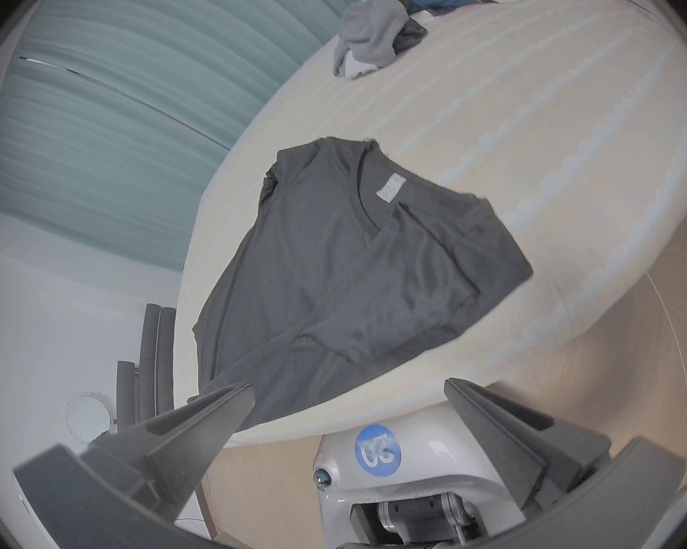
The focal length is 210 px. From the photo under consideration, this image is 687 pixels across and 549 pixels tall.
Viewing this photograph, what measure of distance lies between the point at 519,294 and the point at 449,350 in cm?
6.5

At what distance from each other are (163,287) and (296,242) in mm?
2588

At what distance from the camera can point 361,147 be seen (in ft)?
0.816

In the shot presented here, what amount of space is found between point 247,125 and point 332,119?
1338 millimetres

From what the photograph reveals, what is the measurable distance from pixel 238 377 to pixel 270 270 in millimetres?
183

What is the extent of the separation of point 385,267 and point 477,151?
0.145 meters

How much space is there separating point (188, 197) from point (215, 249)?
1454mm

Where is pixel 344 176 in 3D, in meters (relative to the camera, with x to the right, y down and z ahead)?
(0.001, -0.131, 0.264)

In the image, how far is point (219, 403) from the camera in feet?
0.209

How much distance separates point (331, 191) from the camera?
0.898ft

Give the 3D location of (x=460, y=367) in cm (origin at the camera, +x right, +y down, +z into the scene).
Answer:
(8.8, 6.9, 13.6)

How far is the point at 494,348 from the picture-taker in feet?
0.412

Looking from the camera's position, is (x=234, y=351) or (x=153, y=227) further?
(x=153, y=227)

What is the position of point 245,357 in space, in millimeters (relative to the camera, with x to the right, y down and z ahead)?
(-153, 128, 295)

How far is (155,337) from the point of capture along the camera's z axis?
1548mm

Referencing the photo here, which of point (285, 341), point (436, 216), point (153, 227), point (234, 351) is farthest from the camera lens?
point (153, 227)

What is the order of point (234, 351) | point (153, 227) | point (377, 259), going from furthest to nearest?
point (153, 227) > point (234, 351) > point (377, 259)

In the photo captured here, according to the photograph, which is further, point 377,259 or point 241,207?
point 241,207

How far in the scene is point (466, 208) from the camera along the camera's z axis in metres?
0.155

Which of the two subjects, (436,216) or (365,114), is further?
(365,114)

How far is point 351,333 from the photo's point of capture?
0.186 metres

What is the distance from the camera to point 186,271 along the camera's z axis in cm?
87.2

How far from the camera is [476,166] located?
0.160 m
